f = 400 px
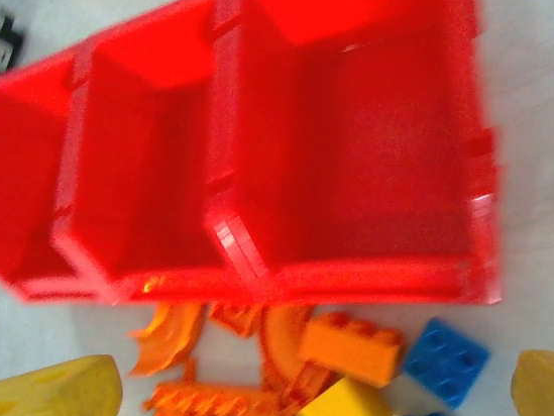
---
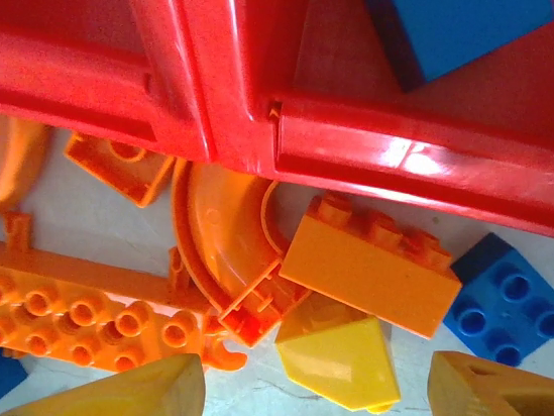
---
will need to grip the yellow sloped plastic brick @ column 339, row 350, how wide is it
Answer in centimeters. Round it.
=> 4 centimeters.
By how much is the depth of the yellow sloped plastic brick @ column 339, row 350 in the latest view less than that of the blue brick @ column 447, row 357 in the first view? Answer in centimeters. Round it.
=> 7 centimeters.
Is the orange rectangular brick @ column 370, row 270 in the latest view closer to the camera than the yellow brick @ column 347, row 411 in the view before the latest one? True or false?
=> True.
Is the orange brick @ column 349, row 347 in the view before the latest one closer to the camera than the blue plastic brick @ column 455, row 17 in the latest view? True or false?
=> False.
